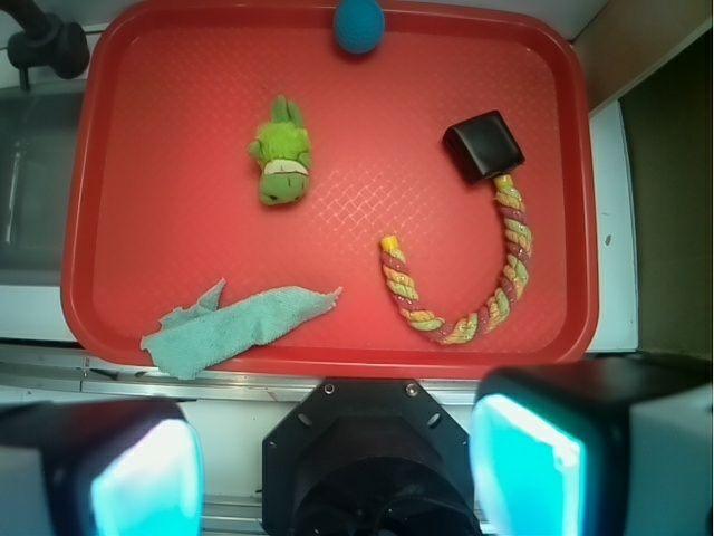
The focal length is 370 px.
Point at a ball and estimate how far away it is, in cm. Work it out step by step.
Position in the image: (358, 25)
Opposite edges: (334, 27), (384, 27)
Size in pixels = 384 − 334 = 50 px
Real size ≈ 4.0 cm
Depth = focal length × real size / size in pixels = 370 × 4.0 / 50 = 29.6 cm
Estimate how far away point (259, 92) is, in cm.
29.6
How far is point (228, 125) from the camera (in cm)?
29.3
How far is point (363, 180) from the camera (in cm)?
29.1
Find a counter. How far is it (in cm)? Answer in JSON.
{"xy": [611, 223], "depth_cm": 30.0}
